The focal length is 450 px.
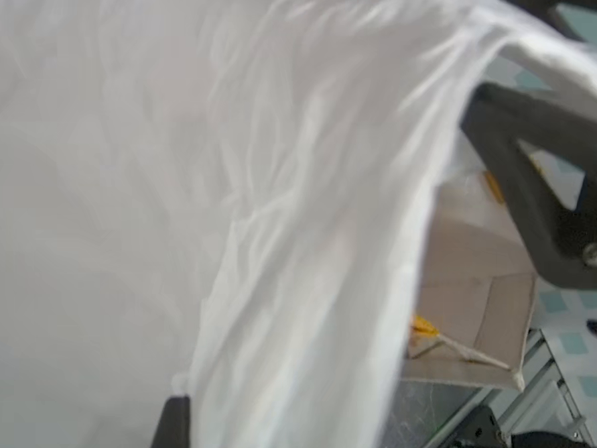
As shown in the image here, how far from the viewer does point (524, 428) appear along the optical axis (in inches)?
28.08

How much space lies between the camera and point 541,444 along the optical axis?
20.72 inches

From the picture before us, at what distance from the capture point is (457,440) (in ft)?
1.967

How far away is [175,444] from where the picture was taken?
79 millimetres

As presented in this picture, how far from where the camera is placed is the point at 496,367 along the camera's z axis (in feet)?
1.045
